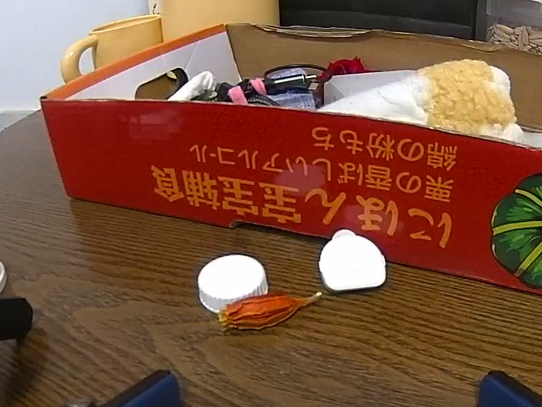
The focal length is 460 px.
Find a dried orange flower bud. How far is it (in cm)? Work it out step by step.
Location: (263, 308)
Edge pixels: (219, 321), (315, 301)
Size in pixels = √((315 - 219)² + (321 - 301)²) = 98 px
Actual size ≈ 4.0 cm
Depth = focal length × actual size / size in pixels = 460 × 4.0 / 98 = 18.8 cm
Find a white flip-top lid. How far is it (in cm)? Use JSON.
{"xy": [353, 263], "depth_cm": 19.5}
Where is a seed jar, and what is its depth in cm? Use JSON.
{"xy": [526, 14], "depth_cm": 42.7}
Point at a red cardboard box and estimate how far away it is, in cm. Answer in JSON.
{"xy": [331, 187], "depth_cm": 19.6}
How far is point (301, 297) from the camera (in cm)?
18.6
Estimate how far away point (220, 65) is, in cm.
38.8
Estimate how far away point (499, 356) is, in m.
0.170
